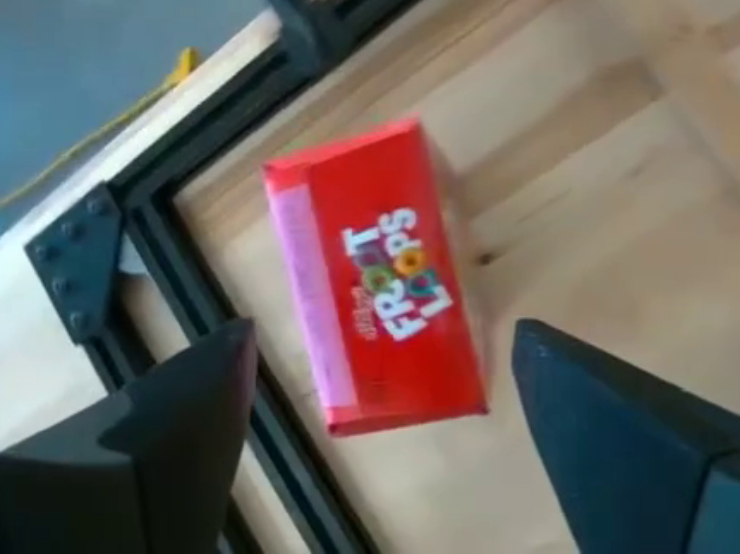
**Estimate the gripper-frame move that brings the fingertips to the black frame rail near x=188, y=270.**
left: 8.6 centimetres, down: 4.6 centimetres, forward: 15.4 centimetres

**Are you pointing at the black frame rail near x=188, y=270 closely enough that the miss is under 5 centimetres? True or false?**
false

